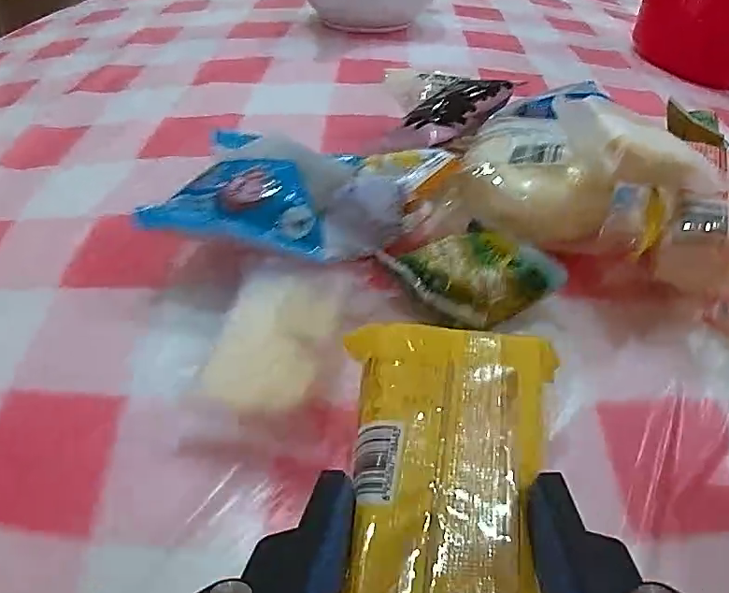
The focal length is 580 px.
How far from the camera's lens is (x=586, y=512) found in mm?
158

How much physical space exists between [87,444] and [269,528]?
71mm

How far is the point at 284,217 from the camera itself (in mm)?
213

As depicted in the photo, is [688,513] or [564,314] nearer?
[688,513]

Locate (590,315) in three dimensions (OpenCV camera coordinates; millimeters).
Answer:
(92, 7, 223)

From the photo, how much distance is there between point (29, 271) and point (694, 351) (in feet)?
0.976

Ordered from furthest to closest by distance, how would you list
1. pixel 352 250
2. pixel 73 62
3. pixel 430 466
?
pixel 73 62
pixel 352 250
pixel 430 466

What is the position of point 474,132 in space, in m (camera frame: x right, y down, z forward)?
(0.052, -0.081, 0.270)

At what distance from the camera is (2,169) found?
0.313 metres

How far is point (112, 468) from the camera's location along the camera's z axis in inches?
6.61

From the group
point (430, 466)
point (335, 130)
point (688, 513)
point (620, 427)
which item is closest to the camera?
point (430, 466)

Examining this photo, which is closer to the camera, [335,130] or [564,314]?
[564,314]

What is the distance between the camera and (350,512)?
0.107m

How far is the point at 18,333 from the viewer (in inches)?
8.28

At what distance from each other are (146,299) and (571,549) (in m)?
0.192

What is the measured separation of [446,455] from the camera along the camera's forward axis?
4.77 inches

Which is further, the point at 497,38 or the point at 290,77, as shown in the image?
the point at 497,38

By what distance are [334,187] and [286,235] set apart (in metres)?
0.031

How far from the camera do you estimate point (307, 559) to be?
0.087 metres

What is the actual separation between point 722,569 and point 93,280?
0.265 metres

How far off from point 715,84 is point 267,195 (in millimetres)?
500

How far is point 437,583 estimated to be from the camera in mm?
101

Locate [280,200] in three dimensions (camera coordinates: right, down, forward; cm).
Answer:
(-3.2, -3.6, 21.5)
